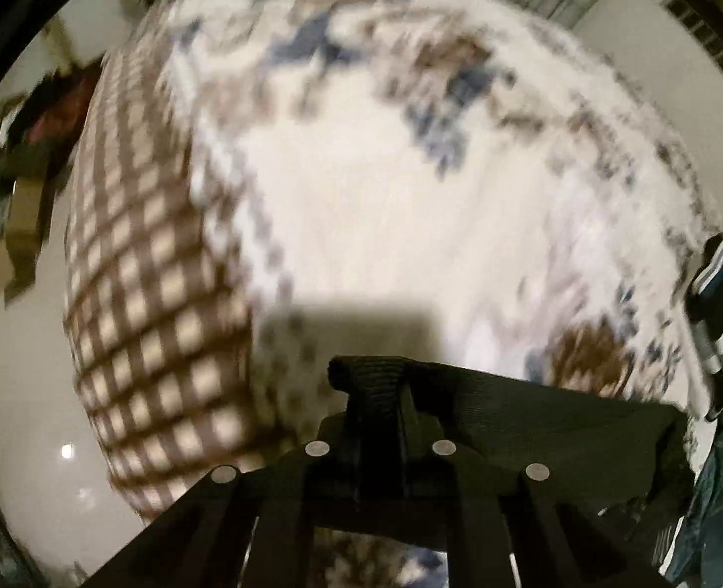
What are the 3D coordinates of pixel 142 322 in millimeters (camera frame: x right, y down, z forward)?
(-126, 14, 142)

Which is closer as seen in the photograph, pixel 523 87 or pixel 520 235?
pixel 520 235

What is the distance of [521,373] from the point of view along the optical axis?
0.182 meters

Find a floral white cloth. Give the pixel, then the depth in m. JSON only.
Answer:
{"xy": [373, 195], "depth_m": 0.186}

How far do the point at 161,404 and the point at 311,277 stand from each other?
11.4 cm

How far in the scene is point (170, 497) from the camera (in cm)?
12.2

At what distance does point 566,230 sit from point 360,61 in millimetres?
236

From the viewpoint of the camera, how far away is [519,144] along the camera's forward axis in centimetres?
23.0

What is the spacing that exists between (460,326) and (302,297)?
95 millimetres

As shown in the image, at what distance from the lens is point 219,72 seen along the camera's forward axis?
0.187 m

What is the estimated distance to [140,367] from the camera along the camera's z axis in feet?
0.447

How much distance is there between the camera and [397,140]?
19.9cm

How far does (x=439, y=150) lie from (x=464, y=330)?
0.436 ft

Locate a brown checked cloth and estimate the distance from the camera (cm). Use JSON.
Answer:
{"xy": [141, 295], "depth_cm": 14.5}

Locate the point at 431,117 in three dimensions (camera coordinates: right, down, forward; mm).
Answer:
(54, -143, 213)

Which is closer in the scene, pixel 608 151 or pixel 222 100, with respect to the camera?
pixel 222 100

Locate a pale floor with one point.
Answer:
(22,394)

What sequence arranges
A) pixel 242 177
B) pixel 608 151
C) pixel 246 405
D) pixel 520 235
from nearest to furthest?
pixel 246 405 < pixel 242 177 < pixel 520 235 < pixel 608 151

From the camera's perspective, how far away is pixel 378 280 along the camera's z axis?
0.573 feet

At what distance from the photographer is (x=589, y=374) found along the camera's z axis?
196mm
